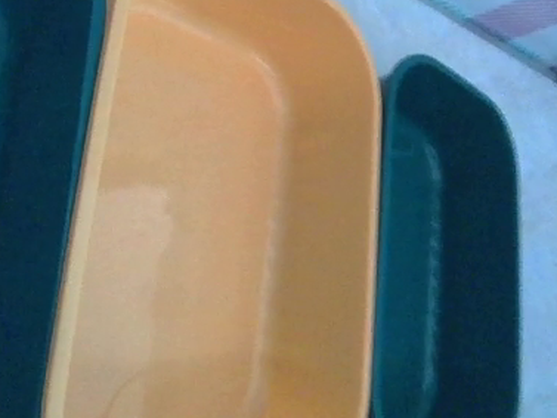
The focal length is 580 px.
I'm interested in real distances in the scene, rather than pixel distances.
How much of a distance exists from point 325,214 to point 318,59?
88 mm

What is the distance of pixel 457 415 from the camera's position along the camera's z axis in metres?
0.409

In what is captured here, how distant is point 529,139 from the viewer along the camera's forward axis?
621mm

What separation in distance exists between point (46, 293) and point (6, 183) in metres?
0.062

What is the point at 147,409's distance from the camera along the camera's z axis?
0.897ft

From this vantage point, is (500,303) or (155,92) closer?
(155,92)

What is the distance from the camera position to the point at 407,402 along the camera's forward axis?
41.5 centimetres

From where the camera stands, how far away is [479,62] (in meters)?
0.553

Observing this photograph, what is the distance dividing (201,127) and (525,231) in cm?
40.7

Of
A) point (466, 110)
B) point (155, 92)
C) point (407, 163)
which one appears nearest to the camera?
point (155, 92)

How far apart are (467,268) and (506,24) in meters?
0.294

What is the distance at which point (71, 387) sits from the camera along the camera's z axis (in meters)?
0.249

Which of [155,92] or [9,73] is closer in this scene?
[9,73]

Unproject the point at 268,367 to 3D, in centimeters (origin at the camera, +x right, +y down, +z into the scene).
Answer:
(-0.6, 8.6, 32.2)

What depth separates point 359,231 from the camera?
30.7 cm

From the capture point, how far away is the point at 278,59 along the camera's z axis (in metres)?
0.335

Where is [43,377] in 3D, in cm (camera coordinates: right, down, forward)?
(-7.2, 5.1, 18.0)

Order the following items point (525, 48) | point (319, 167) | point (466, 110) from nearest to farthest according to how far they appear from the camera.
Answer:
point (319, 167) < point (466, 110) < point (525, 48)

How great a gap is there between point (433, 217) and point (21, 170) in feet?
1.068

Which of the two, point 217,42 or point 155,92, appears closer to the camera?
point 155,92

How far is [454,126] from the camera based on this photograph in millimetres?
429

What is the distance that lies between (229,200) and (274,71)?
84 millimetres

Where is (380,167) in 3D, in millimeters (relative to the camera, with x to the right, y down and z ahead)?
(55, -23, 317)
